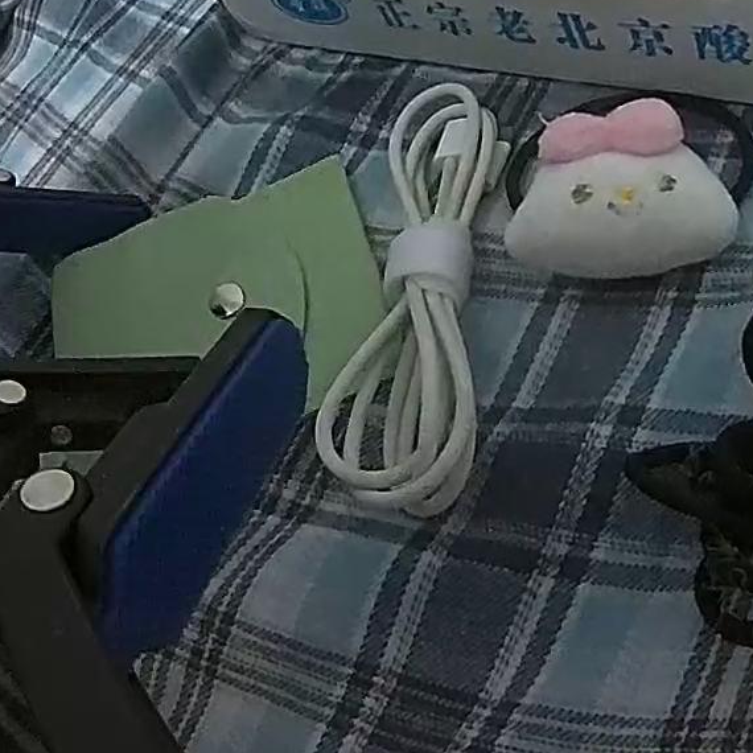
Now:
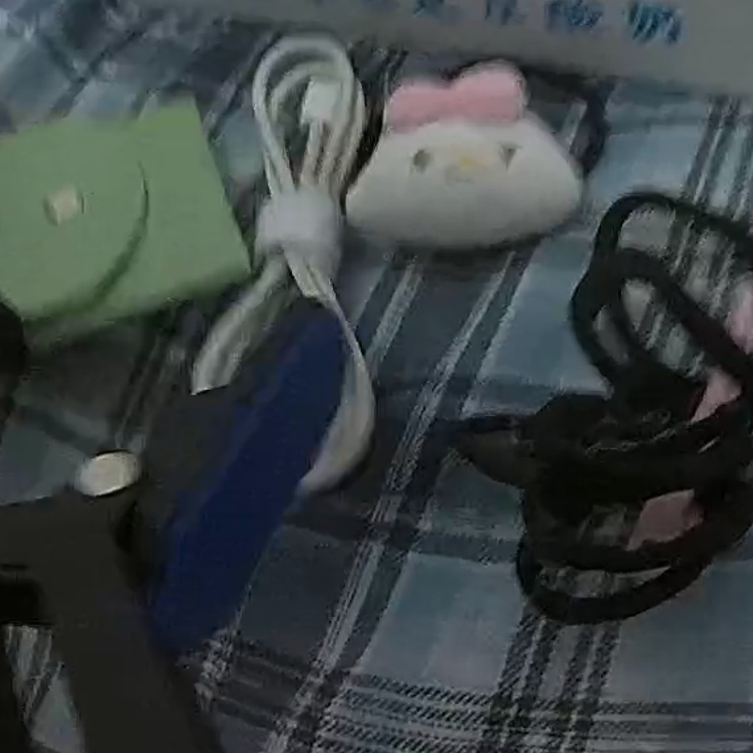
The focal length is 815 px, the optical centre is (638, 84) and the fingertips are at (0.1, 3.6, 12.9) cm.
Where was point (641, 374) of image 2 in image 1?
out of view
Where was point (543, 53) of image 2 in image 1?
[687, 82]
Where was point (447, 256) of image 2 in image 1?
[604, 288]
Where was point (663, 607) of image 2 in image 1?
out of view
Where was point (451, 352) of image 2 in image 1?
[620, 384]
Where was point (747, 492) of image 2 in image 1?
out of view
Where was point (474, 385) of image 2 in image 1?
[645, 416]
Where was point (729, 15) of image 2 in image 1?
out of view
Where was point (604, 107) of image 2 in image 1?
[751, 134]
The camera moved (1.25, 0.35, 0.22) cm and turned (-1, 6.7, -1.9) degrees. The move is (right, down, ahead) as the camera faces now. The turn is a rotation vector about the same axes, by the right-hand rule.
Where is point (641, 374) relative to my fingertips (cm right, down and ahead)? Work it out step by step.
Same point in image 1: out of view, so can't triangulate
Depth by eye ≈ 13.9 cm
Right of the camera ≈ 0.0 cm
Down from the camera ≈ 5.2 cm
Offset = (right, down, depth) - fingertips = (0.0, 5.2, 13.9) - (0.1, 3.6, 12.9) = (-0.1, 1.6, 1.0) cm
Between the fingers? maybe
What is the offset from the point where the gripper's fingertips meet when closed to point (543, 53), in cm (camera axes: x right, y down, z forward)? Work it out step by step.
Same point in image 1: (687, 82)
Lens distortion: small
With the camera's turn undone = (687, 82) rotated by (1, -6.7, 1.9) degrees = (592, 68)
Disparity in x = 592 - 543 = 49 px
Pixels from centre = 592 - 638 = -46 px
Depth = (focal length · move right - pixels from centre · move ahead) / disparity = (815 · 1.25 - (-46) · 0.22) / 49 = (1018.75 - (-10.12)) / 49 = 1028.87 / 49 = 21.0 cm
Right of the camera = (x - centre x) · depth / focal length = (543 - 638) · 21.0 / 815 = -2.4 cm
Down from the camera = (y - centre y) · depth / focal length = (53 - 84) · 21.0 / 815 = -0.8 cm
Offset = (right, down, depth) - fingertips = (-2.4, -0.8, 21.0) - (0.1, 3.6, 12.9) = (-2.5, -4.4, 8.1) cm
Between the fingers? no
